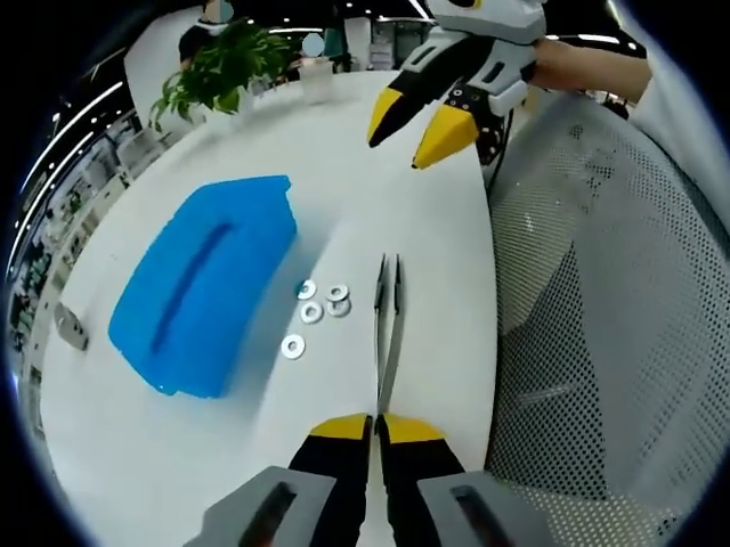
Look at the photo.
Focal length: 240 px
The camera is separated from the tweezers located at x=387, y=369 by 13.5cm.
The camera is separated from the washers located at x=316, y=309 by 15.6cm.
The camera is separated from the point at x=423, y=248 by 18.1cm.
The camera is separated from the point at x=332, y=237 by 19.1cm.
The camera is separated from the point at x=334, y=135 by 31.8cm.
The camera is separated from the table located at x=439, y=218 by 19.9cm.
